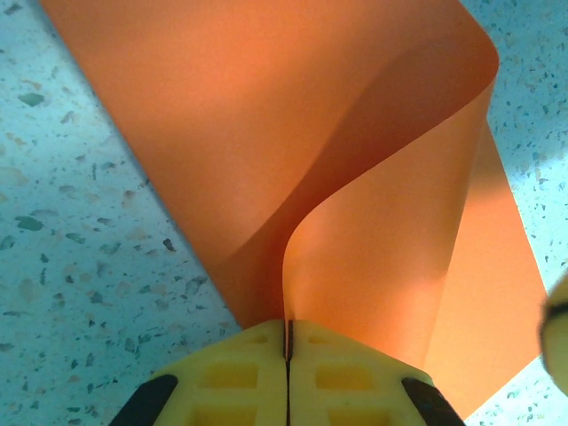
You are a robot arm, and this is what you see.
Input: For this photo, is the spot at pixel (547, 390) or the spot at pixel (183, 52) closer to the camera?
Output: the spot at pixel (183, 52)
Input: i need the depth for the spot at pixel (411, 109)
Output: 3.8 inches
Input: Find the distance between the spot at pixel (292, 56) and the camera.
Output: 3.4 inches
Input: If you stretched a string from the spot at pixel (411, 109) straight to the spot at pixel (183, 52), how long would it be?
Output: 2.5 inches
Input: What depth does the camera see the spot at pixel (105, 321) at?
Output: 3.2 inches
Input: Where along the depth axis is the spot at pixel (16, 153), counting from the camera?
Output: 2.8 inches
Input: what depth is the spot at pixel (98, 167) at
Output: 3.0 inches
